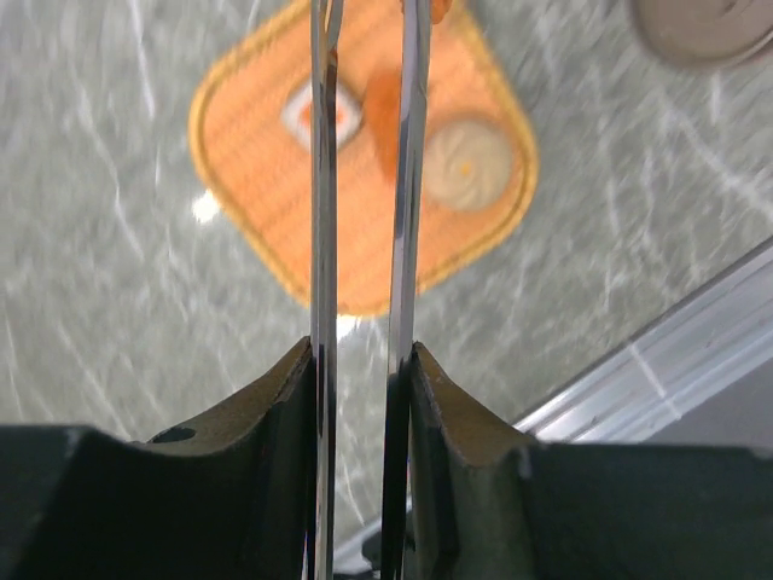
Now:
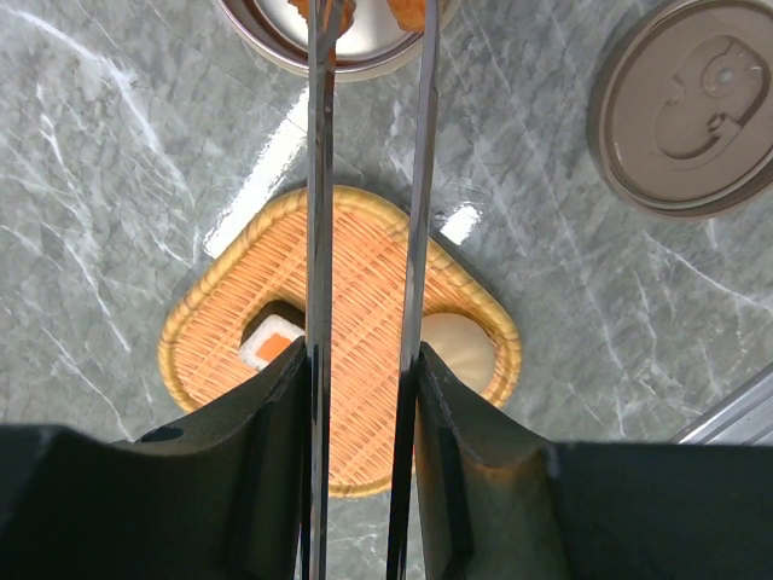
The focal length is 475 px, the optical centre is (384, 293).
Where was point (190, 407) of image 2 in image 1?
[206, 176]
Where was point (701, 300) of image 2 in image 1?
[695, 174]
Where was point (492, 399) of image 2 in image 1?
[502, 224]
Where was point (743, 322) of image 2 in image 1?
[727, 205]
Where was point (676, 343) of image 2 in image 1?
[669, 216]
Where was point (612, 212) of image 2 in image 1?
[635, 64]
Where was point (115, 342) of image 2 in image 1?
[141, 104]
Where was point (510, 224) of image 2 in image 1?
[546, 55]
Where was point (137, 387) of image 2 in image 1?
[148, 162]
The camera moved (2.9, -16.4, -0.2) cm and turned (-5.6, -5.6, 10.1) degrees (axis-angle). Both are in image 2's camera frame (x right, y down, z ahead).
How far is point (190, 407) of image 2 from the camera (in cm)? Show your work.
Same point in image 1: (206, 176)
Lens distortion: small
Corrected for the turn = (206, 176) rotated by (5.6, 5.6, -10.1) degrees = (232, 160)
Shift in y = 160 - 407 = -247 px
Pixels from centre = 160 - 293 = -133 px
Depth = (focal length * move down - pixels from centre * move ahead) / shift = (475 * (-16.4) - (-133) * (-0.2)) / (-247) = (-7790 - 26.6) / (-247) = -7816.6 / (-247) = 31.6 cm
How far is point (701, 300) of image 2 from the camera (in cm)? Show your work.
Same point in image 1: (695, 174)
Lens distortion: small
Corrected for the turn = (695, 174) rotated by (5.6, 5.6, -10.1) degrees = (746, 49)
Shift in y = 49 - 300 = -251 px
Pixels from centre = 49 - 293 = -244 px
Depth = (focal length * move down - pixels from centre * move ahead) / shift = (475 * (-16.4) - (-244) * (-0.2)) / (-251) = (-7790 - 48.8) / (-251) = -7838.8 / (-251) = 31.2 cm
